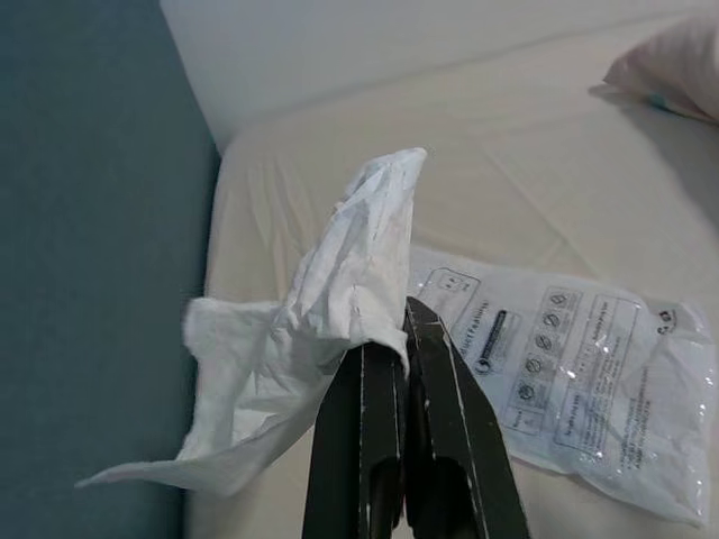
Is the surface at (x=246, y=247) at less than 100 centimeters from the camera? yep
I want to know how far the surface at (x=47, y=464) is from the camera. Give it in centimetres. Round it. 24
Distance of the surface at (x=671, y=290) from camera < 30 centimeters? nope
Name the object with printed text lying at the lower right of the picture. a plastic packaging bag
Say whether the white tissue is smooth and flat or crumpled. crumpled
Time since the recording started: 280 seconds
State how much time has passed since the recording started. 280 seconds have passed since the recording started.
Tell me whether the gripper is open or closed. closed
Estimate depth: the crumpled white tissue at (x=305, y=348). Give it in centimetres. Round it. 10
